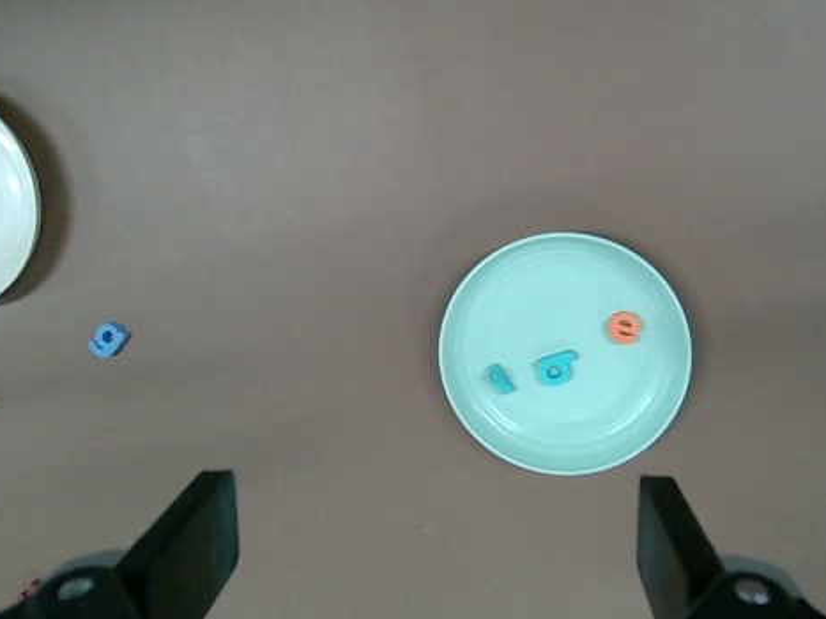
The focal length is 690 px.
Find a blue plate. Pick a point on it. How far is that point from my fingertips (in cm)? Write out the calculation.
Where the fingertips would meet: at (444, 490), depth ≈ 16.4 cm
Blue plate: at (565, 393), depth ≈ 56.4 cm
Forward = object depth − fingertip depth = 56.4 − 16.4 = 40.0 cm
Right of the fingertips ≈ 7.3 cm
Down from the fingertips ≈ 6.5 cm
Straight-line distance = √(forward² + right² + down²) = √(40.0² + 7.3² + 6.5²) = 41.2 cm
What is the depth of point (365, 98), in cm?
55.3
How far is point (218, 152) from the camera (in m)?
0.573
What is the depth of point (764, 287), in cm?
53.8
